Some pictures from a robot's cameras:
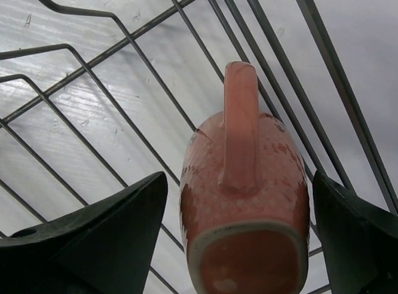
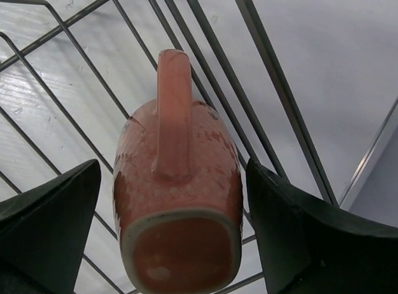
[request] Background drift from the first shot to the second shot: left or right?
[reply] left
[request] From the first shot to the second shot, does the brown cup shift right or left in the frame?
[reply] left
